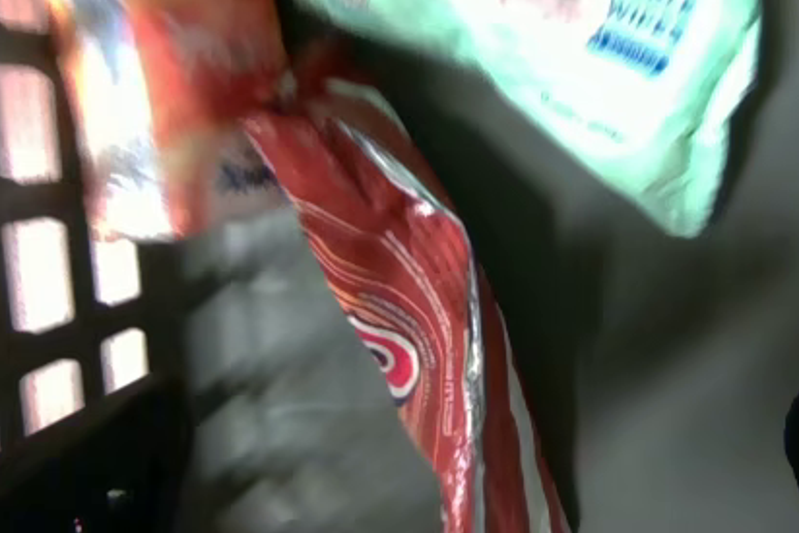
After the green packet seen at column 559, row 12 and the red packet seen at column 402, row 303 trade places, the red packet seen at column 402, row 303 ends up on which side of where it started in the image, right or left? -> Right.
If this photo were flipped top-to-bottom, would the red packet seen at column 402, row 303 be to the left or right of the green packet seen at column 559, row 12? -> Left.
